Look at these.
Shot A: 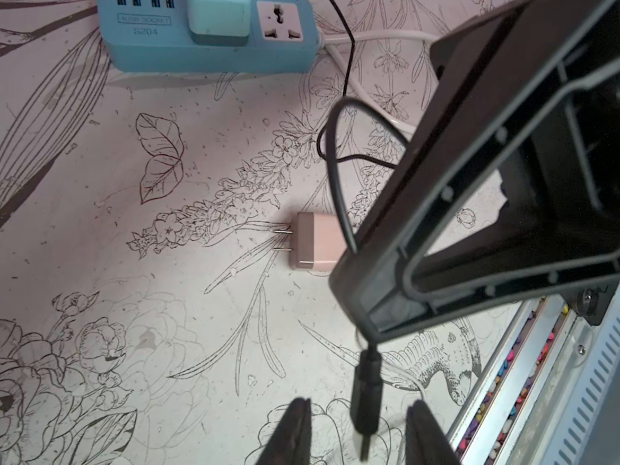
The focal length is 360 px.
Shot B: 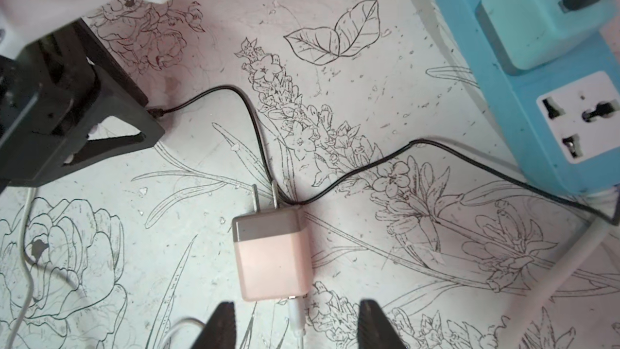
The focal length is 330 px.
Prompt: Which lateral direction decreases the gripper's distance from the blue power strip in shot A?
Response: left

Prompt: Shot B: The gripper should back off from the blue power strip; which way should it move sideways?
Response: left

